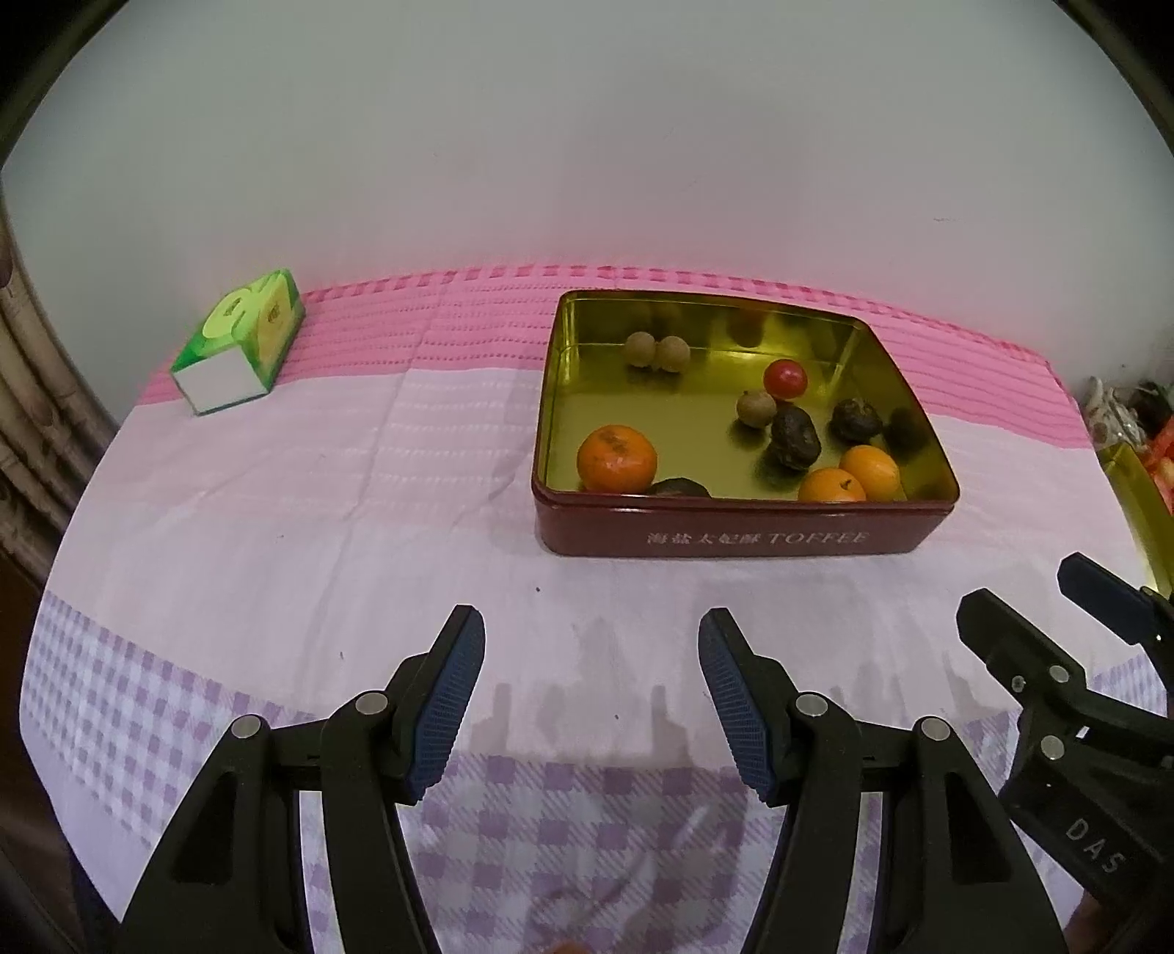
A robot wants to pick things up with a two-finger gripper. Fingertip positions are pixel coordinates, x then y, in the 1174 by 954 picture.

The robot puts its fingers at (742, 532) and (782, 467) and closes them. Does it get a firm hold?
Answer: No

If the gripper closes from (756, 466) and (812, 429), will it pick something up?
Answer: Yes

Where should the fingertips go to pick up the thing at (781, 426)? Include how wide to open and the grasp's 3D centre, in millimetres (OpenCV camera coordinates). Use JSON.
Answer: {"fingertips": [[751, 429], [829, 472]], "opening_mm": 57, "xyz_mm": [124, -29, 260]}

